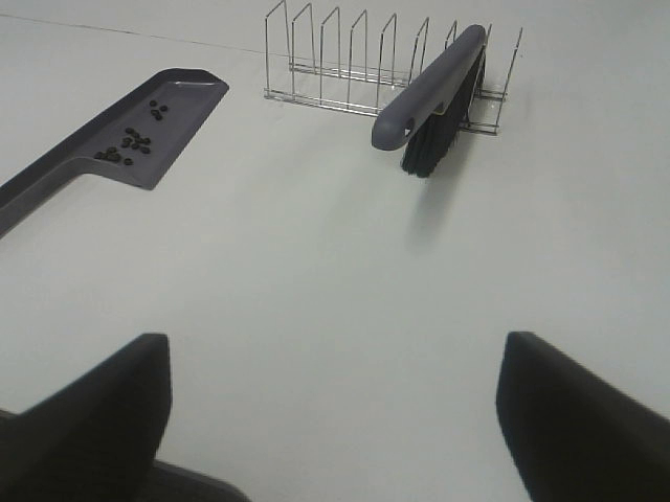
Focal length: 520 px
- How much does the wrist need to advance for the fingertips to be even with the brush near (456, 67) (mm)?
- Approximately 413 millimeters
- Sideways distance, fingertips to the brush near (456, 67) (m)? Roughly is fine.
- 0.12 meters right
